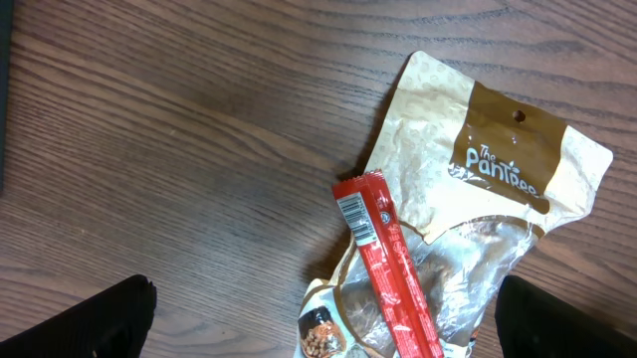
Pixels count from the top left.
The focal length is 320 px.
- Would shifting the beige snack pouch seen at <494, 170> to the left, in the camera's view, reduce its clearance from the red stick pack seen at <361, 194>?
= yes
- Suppose the beige snack pouch seen at <494, 170> is pushed on its right side, camera view. Does it slide toward the red stick pack seen at <361, 194>?
= yes
